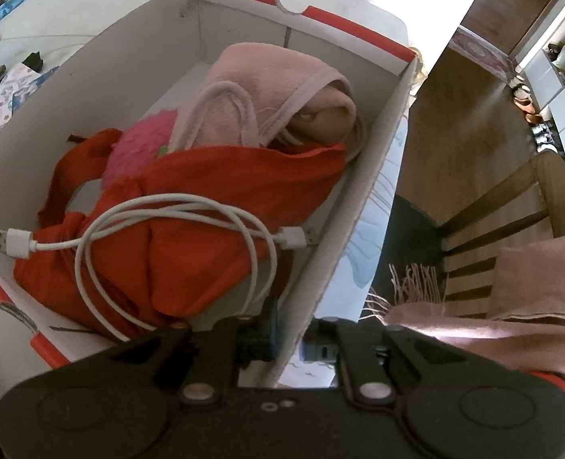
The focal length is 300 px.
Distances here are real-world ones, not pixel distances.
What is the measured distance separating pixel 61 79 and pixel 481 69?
254.8 centimetres

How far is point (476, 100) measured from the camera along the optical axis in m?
1.508

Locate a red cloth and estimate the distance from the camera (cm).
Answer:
[214,233], 15.4 cm

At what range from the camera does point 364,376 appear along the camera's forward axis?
2.37 inches

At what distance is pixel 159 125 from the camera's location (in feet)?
0.549

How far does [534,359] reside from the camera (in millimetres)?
251

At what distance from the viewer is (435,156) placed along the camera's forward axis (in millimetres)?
1246

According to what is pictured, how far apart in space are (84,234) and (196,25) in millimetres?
238

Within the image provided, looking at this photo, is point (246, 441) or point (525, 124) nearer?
point (246, 441)

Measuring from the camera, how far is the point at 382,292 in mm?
539

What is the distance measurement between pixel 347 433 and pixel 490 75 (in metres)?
2.611

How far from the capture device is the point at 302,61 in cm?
16.7

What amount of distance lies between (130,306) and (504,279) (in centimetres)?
50.9

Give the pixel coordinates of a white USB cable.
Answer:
(164, 213)

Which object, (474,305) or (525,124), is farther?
(525,124)

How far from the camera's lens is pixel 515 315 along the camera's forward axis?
12.86 inches

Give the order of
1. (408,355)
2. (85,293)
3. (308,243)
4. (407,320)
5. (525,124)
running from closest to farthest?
(408,355)
(85,293)
(308,243)
(407,320)
(525,124)

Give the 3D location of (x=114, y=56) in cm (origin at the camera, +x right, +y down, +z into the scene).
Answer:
(-13.5, -13.9, 18.4)

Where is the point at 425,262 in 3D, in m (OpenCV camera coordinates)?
(0.302, 0.070, 0.585)
